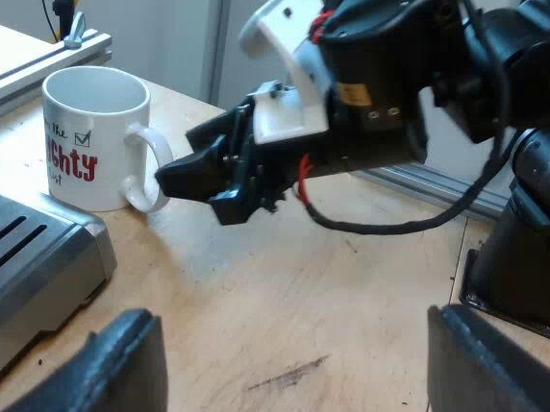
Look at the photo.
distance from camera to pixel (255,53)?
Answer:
~35.8cm
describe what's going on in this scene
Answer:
a black robot arm with some white parts and red ties reaches over a pale wooden work surface. a white mug with printed lettering stands near its tip, and there's a grey metal object with slots at the left. two dark gripper fingers poke in at the bottom of the view.
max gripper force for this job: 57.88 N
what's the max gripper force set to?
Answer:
57.88 N
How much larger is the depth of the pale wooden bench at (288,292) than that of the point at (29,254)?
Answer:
~9.8cm
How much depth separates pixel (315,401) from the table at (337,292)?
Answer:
~8.8cm
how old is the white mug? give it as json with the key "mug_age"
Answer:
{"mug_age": "can't tell from the photo"}
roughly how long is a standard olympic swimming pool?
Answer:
50 metres
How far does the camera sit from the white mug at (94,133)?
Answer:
~45.0cm
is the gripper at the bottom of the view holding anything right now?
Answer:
no, its two fingers are open with nothing between them.
